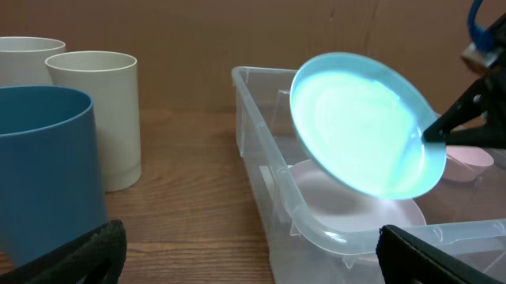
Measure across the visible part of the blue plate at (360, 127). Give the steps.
Physical size ≈ 18.5 cm
Edge pixels: (293, 79), (442, 174)
Size in pixels = √((442 - 293)² + (174 - 79)²) = 177 px
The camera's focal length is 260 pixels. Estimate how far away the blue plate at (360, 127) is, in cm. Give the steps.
Depth = focal length × physical size / size in pixels = 260 × 18.5 / 177 = 27.2 cm
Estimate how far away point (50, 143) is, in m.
0.175
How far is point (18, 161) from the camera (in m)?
0.167
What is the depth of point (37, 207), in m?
0.188
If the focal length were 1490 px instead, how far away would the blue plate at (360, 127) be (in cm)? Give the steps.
Depth = focal length × physical size / size in pixels = 1490 × 18.5 / 177 = 155.7 cm
